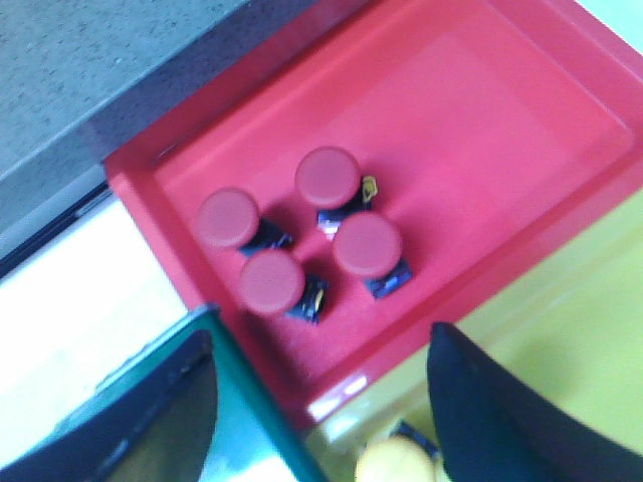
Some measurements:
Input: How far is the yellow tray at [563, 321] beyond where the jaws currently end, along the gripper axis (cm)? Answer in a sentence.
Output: Looking down the gripper's axis, the fingertips are behind the yellow tray at [563, 321] by 16.7 centimetres.
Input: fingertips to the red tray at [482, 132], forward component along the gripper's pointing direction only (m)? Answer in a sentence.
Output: Depth-wise, along the approach, the red tray at [482, 132] lies in front of the fingers by 0.246 metres.
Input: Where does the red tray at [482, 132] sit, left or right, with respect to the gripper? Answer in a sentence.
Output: For alignment with the red tray at [482, 132], the direction of travel is right.
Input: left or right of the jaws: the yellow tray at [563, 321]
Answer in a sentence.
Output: Relative to the end effector, the yellow tray at [563, 321] falls on the right.
